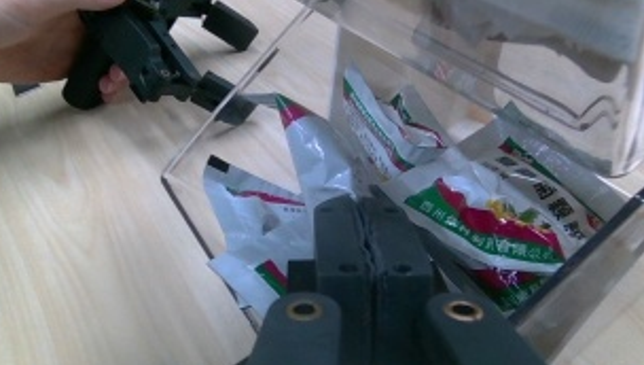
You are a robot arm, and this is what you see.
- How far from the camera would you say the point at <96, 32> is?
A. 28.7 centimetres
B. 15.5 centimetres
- A
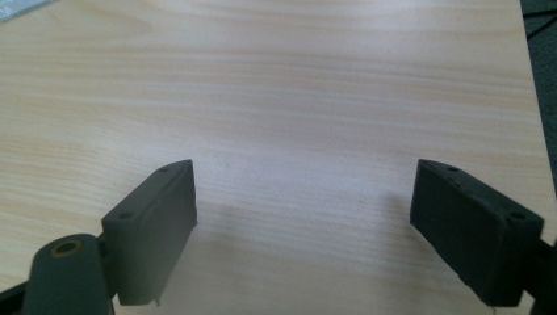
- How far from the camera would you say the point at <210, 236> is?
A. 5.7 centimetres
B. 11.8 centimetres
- B
